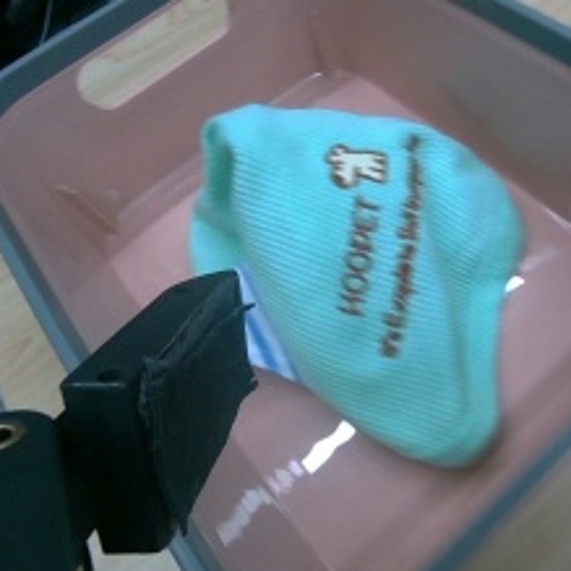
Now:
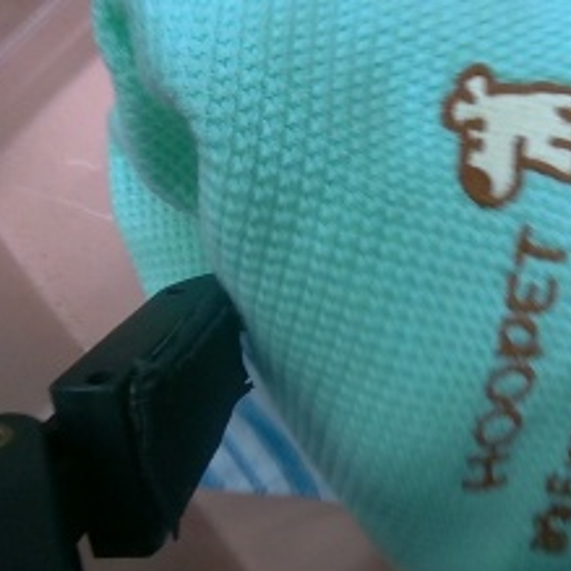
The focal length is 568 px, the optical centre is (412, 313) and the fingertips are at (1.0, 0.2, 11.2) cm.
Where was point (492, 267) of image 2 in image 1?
[346, 210]
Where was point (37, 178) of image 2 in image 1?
[147, 252]
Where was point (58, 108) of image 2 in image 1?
[164, 219]
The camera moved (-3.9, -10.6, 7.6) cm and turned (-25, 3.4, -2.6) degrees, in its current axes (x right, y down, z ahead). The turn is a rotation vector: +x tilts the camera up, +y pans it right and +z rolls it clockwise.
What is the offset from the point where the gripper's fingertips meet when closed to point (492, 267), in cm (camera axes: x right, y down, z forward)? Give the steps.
Match in image 1: (346, 210)
Lens distortion: small
Corrected for the turn = (346, 210) rotated by (25, -3.4, 2.6) degrees = (306, -96)
Disparity in y = -96 - 267 = -363 px
Pixels from centre = -96 - 313 = -409 px
Depth = (focal length * move down - pixels from centre * move ahead) / disparity = (568 * (-10.6) - (-409) * 7.6) / (-363) = (-6020.8 - (-3108.4)) / (-363) = -2912.4 / (-363) = 8.0 cm
Right of the camera = (x - centre x) * depth / focal length = (492 - 412) * 8.0 / 568 = 1.1 cm
Down from the camera = (y - centre y) * depth / focal length = (267 - 313) * 8.0 / 568 = -0.6 cm
From the fingertips = (right, down, depth) - fingertips = (1.1, -0.6, 8.0) - (1.0, 0.2, 11.2) = (0.1, -0.8, -3.2) cm
Would the fingertips close on that exact spot? maybe
